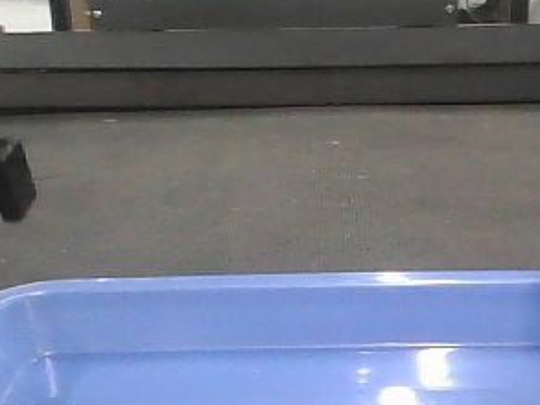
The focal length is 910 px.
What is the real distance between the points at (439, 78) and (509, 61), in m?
0.07
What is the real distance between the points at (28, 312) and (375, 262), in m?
0.21
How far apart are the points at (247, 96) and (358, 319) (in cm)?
62.9
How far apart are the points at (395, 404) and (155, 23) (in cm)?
154.2
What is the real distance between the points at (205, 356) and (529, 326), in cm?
15.3
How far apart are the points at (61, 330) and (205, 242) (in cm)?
17.9
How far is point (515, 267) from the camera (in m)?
0.54
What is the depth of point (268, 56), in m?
0.97
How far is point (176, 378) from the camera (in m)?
0.41
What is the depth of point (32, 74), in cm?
98.9
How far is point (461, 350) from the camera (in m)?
0.42
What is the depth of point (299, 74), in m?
0.98
